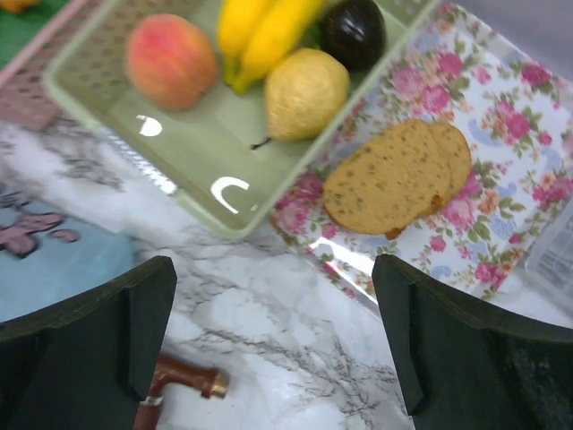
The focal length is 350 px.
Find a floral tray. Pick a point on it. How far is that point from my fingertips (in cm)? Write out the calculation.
Where the fingertips would meet: at (274, 263), depth: about 14.9 cm
Floral tray: at (458, 73), depth: about 35.8 cm
Forward = object depth - fingertip depth = 35.8 - 14.9 = 20.9 cm
Right of the fingertips: about 18.1 cm
Down from the fingertips: about -16.7 cm
Straight-line distance = sqrt(forward^2 + right^2 + down^2) = sqrt(20.9^2 + 18.1^2 + (-16.7)^2) = 32.3 cm
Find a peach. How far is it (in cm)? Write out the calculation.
Position in the image: (172, 58)
Edges: (140, 92), (200, 29)
Span in the image = sqrt((200 - 140)^2 + (92 - 29)^2) = 87 px
True span: about 7.6 cm
Depth = focal length * true span / span in the image = 350 * 7.6 / 87 = 30.6 cm
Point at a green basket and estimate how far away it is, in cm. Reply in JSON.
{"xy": [193, 152], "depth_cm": 35.3}
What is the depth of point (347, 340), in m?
0.342
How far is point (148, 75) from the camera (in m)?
0.296
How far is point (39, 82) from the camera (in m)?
0.307
